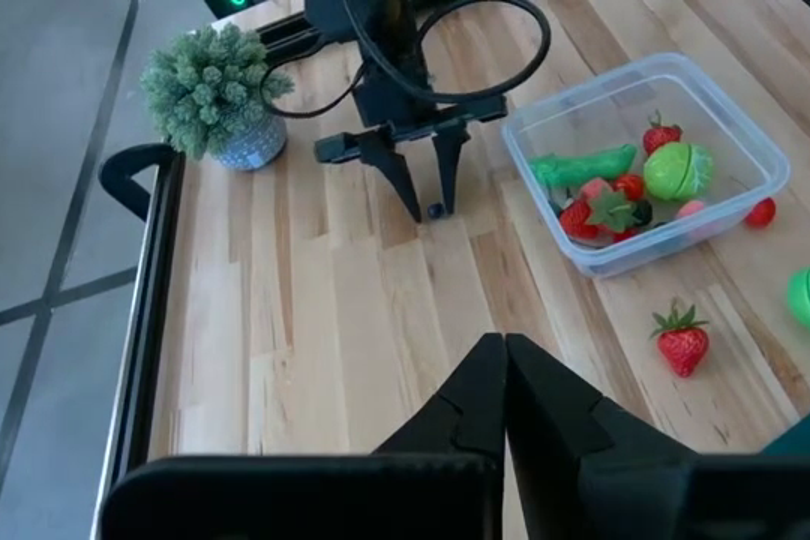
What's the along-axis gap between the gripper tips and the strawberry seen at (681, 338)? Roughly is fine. 8 in
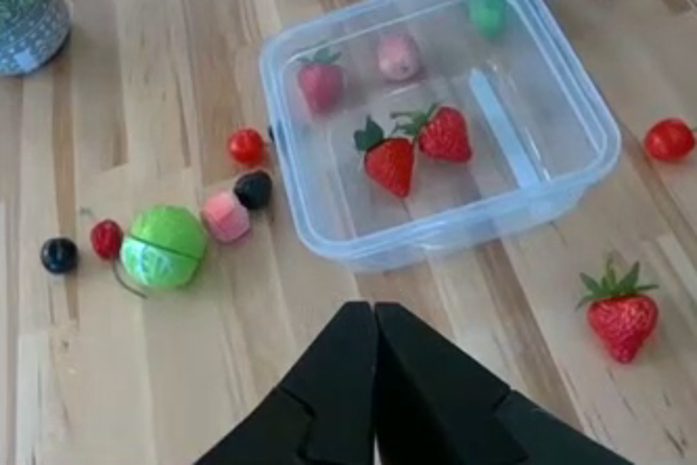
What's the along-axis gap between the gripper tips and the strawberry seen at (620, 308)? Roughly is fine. 8 in
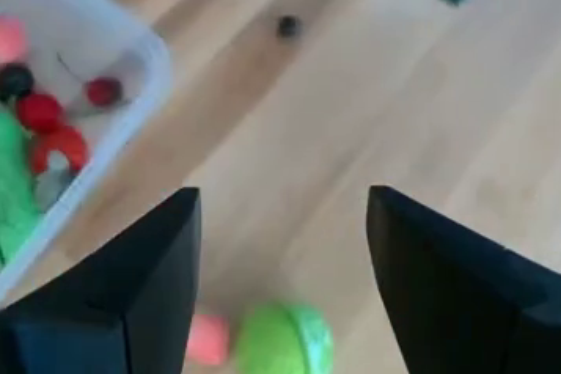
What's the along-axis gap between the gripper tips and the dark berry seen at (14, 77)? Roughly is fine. 8 in
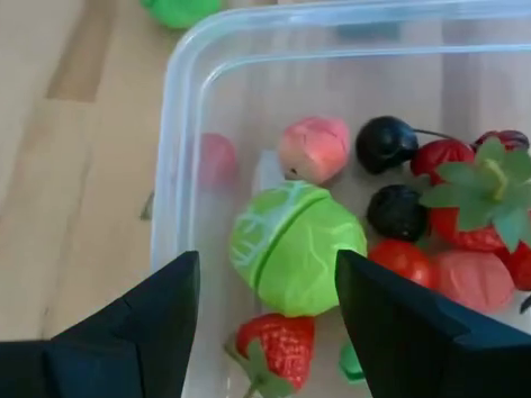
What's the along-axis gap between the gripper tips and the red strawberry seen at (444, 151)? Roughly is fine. 2 in
